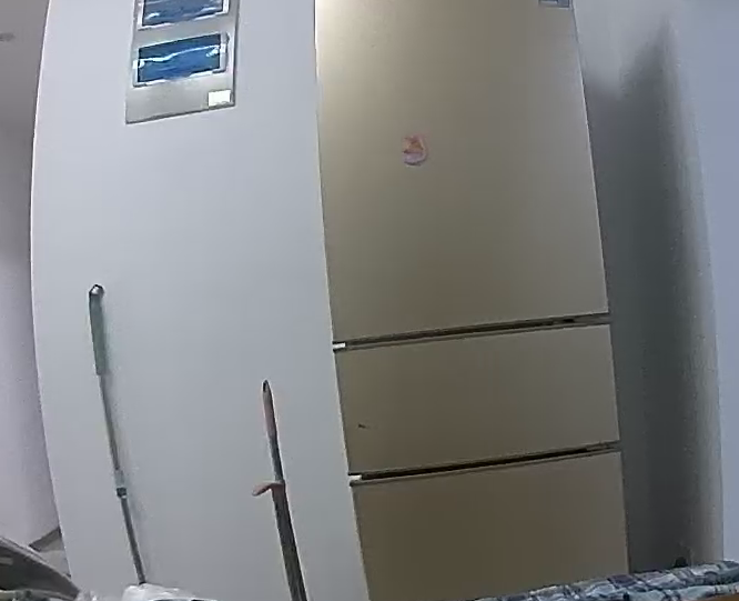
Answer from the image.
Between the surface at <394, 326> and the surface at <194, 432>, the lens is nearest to the surface at <394, 326>.
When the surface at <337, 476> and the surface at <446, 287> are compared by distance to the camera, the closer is the surface at <446, 287>.
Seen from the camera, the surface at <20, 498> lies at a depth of 9.4 ft.
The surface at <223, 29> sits 6.0 ft from the camera.
